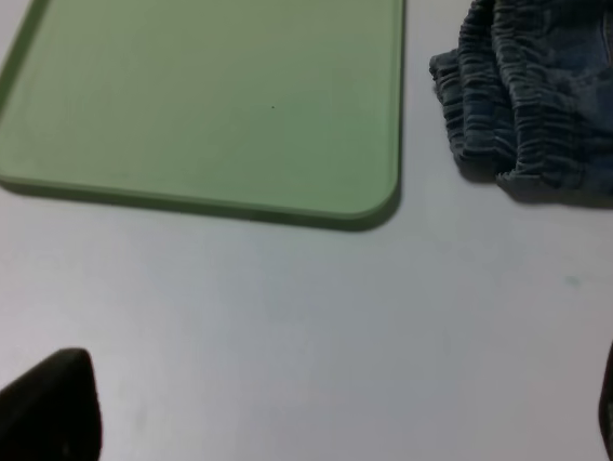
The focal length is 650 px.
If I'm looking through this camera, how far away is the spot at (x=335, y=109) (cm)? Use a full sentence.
The camera is separated from the spot at (x=335, y=109) by 42.5 cm.
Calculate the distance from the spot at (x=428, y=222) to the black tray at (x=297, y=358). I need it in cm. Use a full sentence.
I don't see the black tray anywhere in the frame.
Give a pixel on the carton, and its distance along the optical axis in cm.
No carton in view, so I can't say.
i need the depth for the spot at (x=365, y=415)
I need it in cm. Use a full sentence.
The camera depth at the spot at (x=365, y=415) is 32.9 cm.
